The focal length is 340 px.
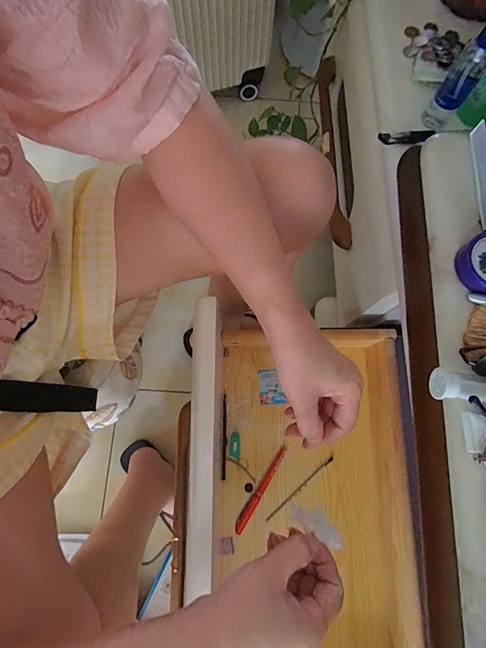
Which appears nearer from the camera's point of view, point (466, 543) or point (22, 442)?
point (466, 543)

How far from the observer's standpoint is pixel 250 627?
22.6cm

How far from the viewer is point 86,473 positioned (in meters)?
0.710

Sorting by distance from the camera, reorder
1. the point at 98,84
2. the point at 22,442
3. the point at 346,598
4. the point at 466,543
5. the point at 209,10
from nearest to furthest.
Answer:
the point at 98,84, the point at 466,543, the point at 22,442, the point at 346,598, the point at 209,10

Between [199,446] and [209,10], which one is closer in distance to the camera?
[199,446]

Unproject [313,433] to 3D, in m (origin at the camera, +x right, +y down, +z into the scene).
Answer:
(0.061, 0.095, 0.292)

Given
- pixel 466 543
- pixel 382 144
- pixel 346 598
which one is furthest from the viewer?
pixel 346 598

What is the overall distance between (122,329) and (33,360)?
0.454 ft

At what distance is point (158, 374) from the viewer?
0.743m

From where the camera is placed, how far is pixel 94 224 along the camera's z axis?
0.356m

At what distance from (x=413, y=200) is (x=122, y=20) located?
29.7 centimetres

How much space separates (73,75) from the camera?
0.202 m

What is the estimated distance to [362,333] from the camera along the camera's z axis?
47.2cm

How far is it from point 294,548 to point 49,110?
1.183 ft

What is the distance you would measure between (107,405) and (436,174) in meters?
0.552

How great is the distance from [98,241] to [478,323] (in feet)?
1.213

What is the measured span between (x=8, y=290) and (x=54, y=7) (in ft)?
0.601

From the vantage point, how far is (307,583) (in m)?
0.282

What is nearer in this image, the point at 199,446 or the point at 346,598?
the point at 199,446

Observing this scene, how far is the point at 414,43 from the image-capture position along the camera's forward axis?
441 mm

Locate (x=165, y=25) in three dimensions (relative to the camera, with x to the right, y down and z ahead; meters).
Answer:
(-0.050, -0.192, 0.217)

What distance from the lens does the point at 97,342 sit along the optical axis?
1.425 feet

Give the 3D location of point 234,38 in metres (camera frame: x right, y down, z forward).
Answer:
(-0.019, -0.636, 0.752)
